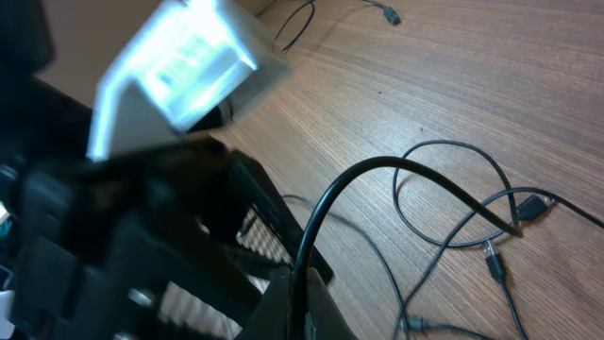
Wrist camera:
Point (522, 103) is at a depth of 30 centimeters.
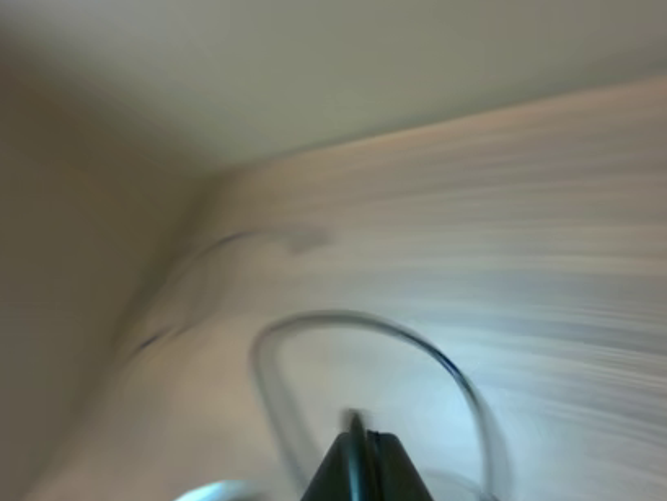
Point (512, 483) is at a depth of 32 centimeters.
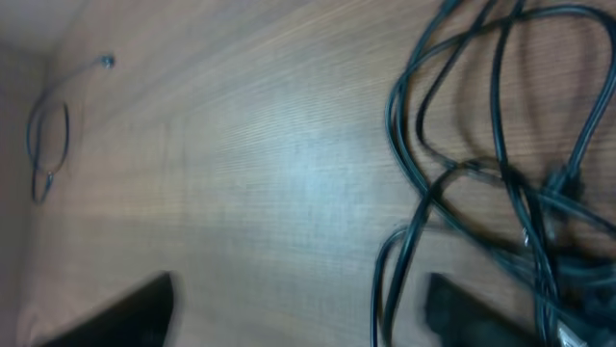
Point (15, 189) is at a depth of 69 centimeters.
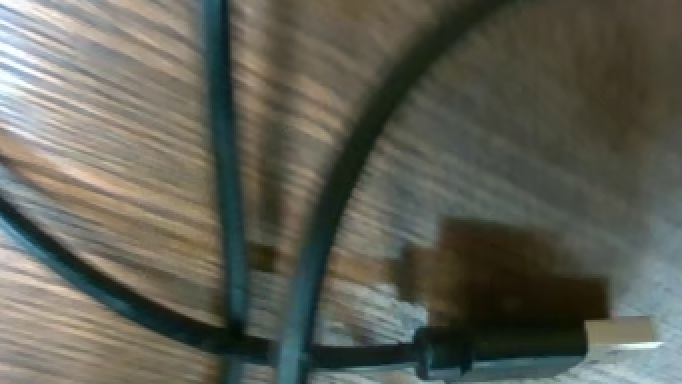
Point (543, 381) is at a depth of 10 centimeters.
